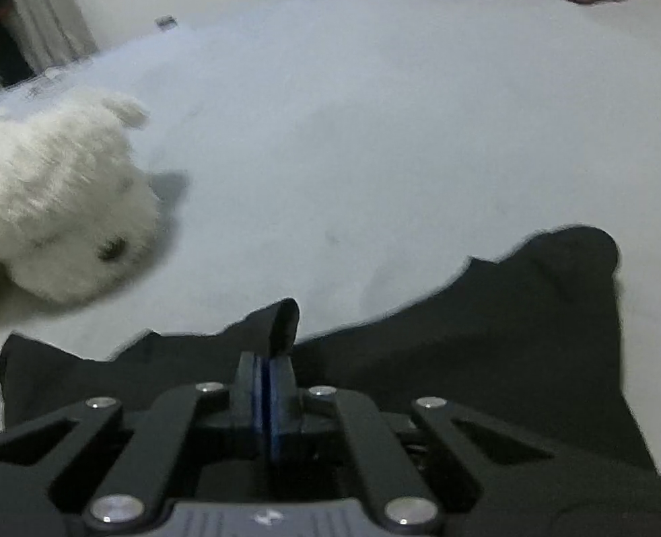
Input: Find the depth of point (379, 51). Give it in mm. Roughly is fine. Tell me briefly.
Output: Roughly 508 millimetres.
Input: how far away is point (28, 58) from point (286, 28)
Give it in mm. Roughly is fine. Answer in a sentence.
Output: They're about 1885 millimetres apart.
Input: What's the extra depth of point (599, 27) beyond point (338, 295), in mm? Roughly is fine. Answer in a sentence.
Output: Depth difference is 186 millimetres.
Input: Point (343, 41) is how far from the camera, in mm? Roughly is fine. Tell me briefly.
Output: Close to 572 millimetres.
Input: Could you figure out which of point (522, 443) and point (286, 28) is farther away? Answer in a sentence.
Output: Point (286, 28) is farther.
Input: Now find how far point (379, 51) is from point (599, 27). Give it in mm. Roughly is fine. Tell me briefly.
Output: Looks like 248 millimetres.
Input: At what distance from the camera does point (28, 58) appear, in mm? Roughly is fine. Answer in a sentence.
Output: Its depth is about 1889 millimetres.
